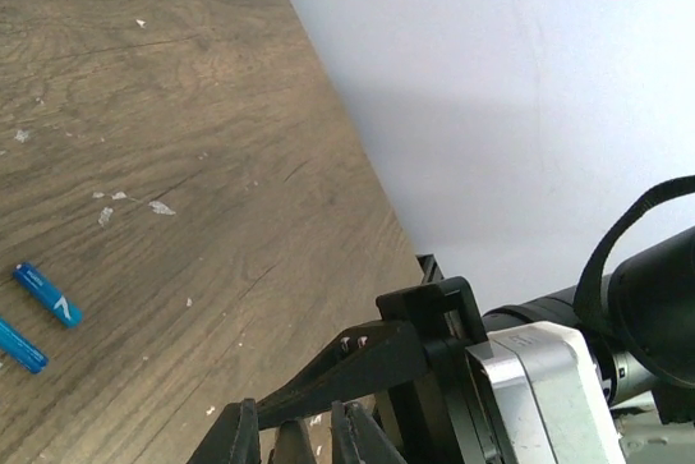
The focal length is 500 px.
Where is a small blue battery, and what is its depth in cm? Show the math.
Pixel: (32, 279)
Edge pixels: (17, 266), (77, 323)
Span in pixels = sqrt((77 - 17)^2 + (323 - 266)^2) = 83 px
Actual span ≈ 4.4 cm
Depth = focal length * actual span / span in pixels = 500 * 4.4 / 83 = 26.5 cm
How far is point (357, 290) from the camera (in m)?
0.575
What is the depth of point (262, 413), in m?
0.193
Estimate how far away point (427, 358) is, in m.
0.189
